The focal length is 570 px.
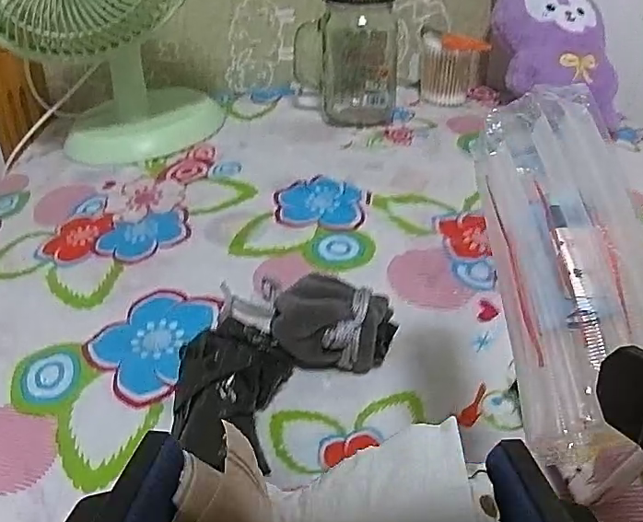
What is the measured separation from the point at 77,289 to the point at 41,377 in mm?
81

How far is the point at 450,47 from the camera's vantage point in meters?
0.56

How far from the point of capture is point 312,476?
23.9cm

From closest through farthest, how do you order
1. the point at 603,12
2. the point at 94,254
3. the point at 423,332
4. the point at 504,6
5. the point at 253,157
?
the point at 423,332
the point at 94,254
the point at 253,157
the point at 504,6
the point at 603,12

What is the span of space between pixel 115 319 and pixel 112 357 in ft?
0.12

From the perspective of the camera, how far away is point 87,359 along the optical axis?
297 millimetres

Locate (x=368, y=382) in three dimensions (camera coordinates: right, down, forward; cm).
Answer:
(2.4, 6.2, 28.4)

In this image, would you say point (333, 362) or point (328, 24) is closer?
point (333, 362)

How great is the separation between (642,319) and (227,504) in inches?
3.98

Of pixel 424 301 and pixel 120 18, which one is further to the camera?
pixel 120 18

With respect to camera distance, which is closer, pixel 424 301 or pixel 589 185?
pixel 589 185

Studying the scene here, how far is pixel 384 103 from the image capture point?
0.55 metres

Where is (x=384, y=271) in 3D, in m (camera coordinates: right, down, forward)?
(0.040, 0.006, 0.361)

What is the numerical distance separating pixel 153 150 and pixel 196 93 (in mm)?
122

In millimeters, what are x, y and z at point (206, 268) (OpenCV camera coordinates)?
(-75, 5, 369)

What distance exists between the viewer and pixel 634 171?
48.7cm

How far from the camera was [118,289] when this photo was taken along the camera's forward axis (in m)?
0.35

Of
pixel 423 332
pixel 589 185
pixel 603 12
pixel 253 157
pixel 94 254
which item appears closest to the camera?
pixel 589 185

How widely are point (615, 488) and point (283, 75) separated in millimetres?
583

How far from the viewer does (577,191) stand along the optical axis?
0.14 m

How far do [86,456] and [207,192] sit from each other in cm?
25.6

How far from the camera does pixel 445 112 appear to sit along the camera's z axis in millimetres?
592

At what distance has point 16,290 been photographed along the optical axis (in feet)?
1.16
